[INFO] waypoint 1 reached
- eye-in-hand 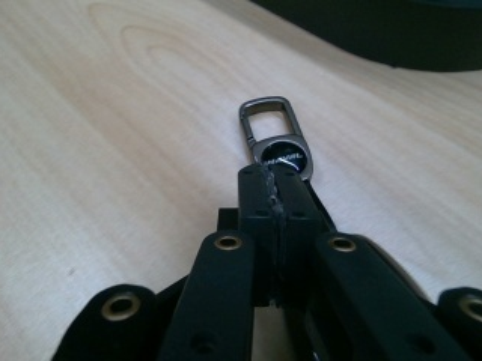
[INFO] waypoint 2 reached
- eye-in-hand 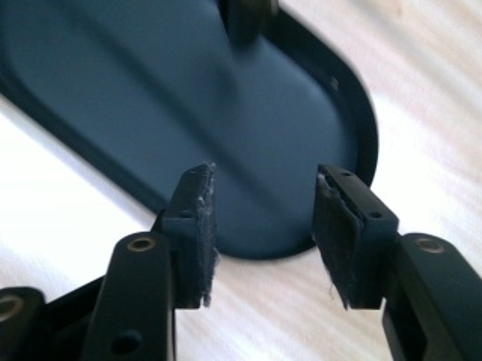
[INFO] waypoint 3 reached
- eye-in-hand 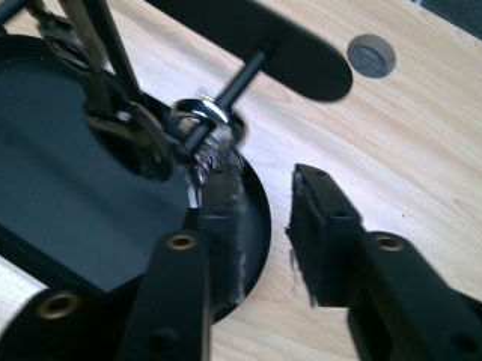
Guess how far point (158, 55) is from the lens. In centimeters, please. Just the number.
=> 30.0
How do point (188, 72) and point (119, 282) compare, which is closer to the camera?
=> point (119, 282)
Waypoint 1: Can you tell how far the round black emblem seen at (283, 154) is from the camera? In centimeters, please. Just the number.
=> 10.0
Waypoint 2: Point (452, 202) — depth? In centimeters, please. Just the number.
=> 24.5
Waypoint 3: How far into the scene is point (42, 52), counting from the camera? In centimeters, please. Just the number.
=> 27.2
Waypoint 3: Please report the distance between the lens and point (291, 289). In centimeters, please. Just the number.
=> 26.2
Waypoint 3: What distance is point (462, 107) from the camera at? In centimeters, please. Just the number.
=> 31.6
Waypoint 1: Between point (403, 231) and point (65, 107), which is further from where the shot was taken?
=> point (65, 107)
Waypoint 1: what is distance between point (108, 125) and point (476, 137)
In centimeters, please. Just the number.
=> 14.6
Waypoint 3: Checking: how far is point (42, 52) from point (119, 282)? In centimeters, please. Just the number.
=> 20.1
